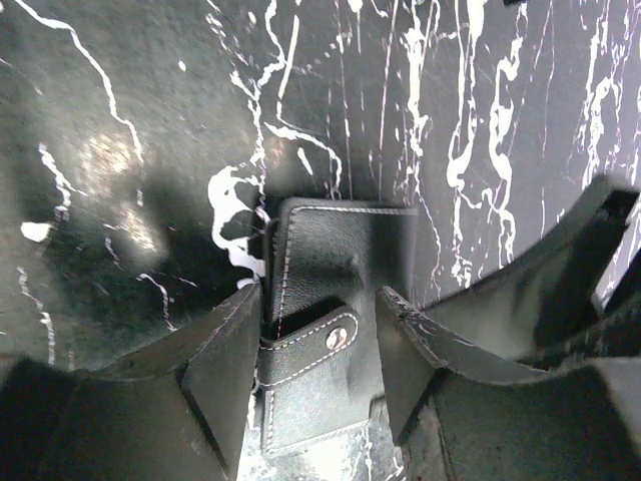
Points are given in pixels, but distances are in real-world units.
Straight-line distance, the spot at pixel (11, 137) to the spot at pixel (32, 293): 4.2 cm.
The distance from the camera to the spot at pixel (606, 251) is 15.5 cm.
Of the spot at pixel (32, 293) and the spot at pixel (472, 412), the one nearer the lens is the spot at pixel (472, 412).
Of the spot at pixel (192, 102) and the spot at pixel (203, 421), the one nearer the lens is the spot at pixel (203, 421).
